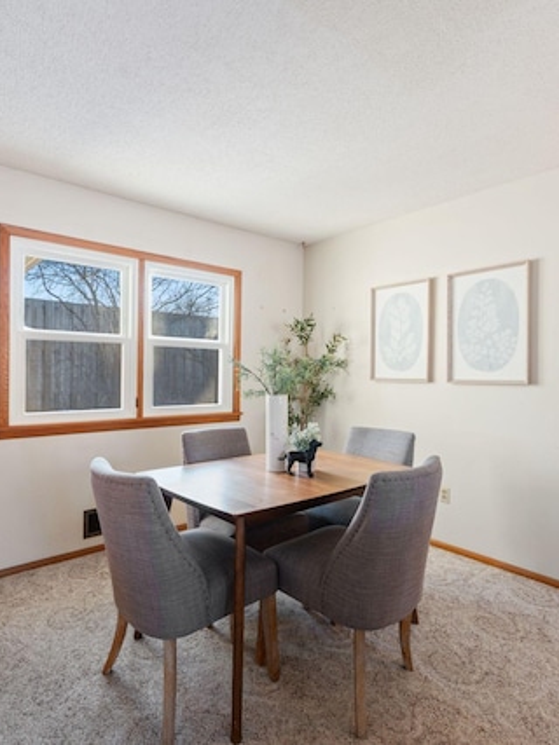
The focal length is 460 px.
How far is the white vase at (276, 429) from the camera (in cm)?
229.1
